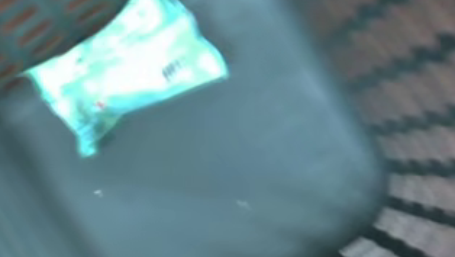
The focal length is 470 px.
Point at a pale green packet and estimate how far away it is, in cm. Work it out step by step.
Position in the image: (148, 58)
Edges: (56, 112), (194, 21)
Size in pixels = √((194 - 56)² + (112 - 21)²) = 165 px
Actual size ≈ 11.2 cm
Distance from the camera = focal length × actual size / size in pixels = 470 × 11.2 / 165 = 31.9 cm
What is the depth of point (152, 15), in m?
0.309
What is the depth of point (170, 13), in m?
0.309
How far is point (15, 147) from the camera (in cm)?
36.9
